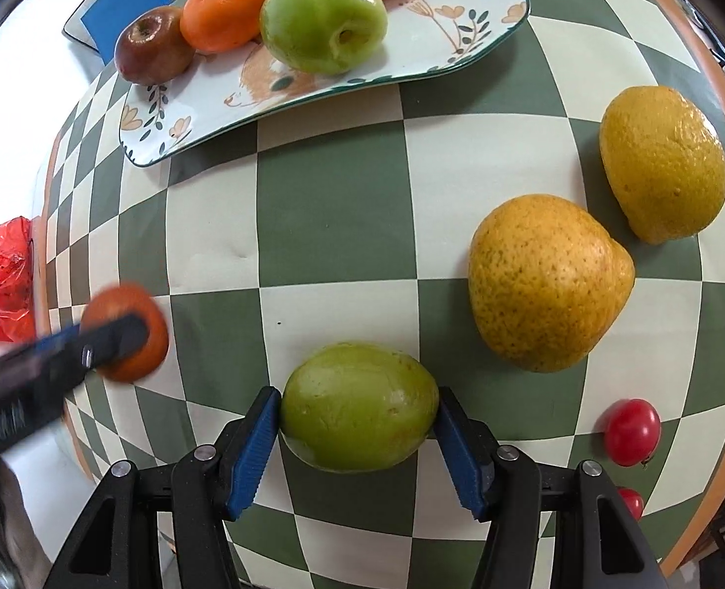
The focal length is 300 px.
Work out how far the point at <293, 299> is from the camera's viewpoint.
0.149 meters
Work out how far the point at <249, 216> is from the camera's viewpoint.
0.154 meters
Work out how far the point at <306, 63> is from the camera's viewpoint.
0.100 meters
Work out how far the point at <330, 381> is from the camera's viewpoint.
0.096 meters
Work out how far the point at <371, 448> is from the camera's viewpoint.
0.089 meters
